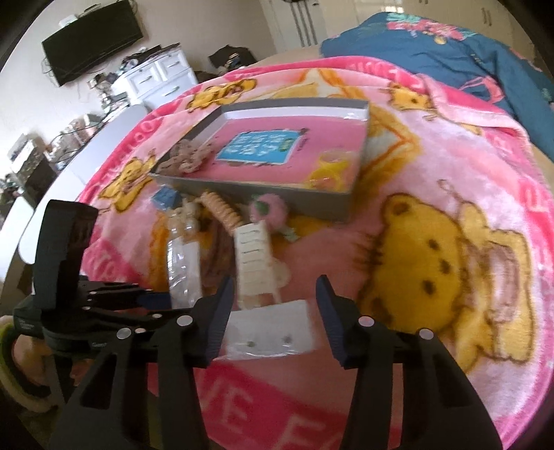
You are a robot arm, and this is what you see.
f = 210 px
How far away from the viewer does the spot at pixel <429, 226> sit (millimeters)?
168 mm.

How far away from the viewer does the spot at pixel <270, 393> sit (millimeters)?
122 mm.

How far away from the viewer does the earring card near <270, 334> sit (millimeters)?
138 mm.

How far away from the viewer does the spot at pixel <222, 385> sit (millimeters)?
133 mm.

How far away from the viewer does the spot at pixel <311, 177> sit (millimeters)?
224 mm.

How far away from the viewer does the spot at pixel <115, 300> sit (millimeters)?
152 mm.

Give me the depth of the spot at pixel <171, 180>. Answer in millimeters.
268 mm.

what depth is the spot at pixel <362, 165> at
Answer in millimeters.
245 mm.

